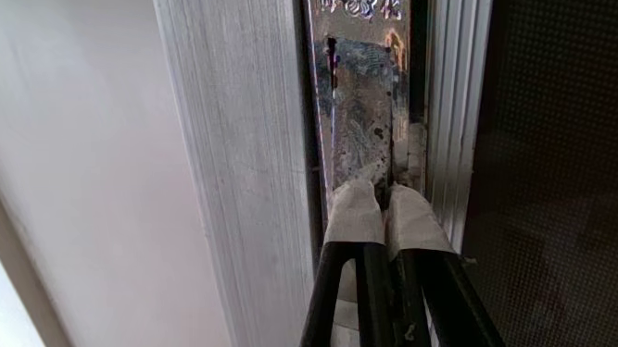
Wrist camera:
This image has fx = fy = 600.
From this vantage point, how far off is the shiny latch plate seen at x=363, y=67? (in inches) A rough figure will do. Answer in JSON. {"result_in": 5}
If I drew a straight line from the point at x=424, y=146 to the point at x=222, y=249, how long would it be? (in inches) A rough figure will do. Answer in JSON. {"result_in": 3}
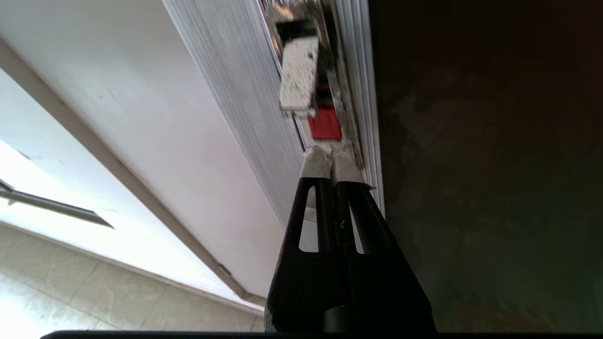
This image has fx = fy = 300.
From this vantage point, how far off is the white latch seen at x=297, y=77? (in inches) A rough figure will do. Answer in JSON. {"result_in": 4}
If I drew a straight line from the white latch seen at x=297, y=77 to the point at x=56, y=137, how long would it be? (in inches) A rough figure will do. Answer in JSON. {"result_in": 35}
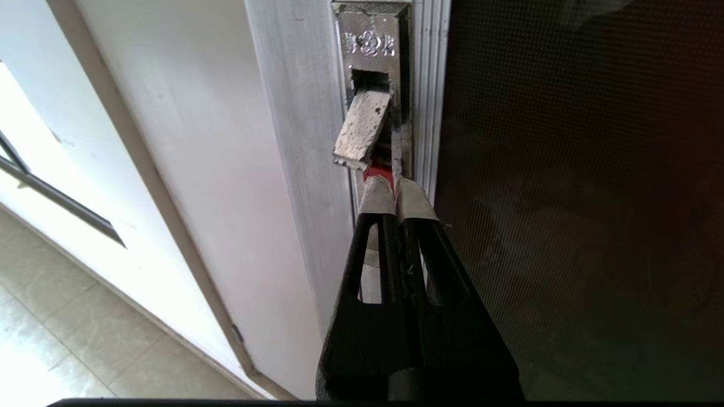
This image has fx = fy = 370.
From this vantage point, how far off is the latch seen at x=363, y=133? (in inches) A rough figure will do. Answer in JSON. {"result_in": 5}
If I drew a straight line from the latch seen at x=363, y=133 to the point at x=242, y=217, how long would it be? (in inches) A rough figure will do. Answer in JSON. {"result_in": 26}
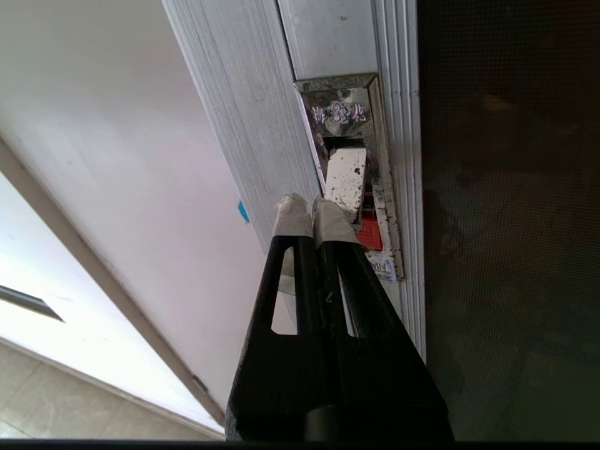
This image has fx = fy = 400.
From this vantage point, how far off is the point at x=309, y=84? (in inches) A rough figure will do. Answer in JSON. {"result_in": 5}
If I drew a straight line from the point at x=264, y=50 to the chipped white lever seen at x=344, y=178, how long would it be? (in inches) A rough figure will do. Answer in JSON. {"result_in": 2}
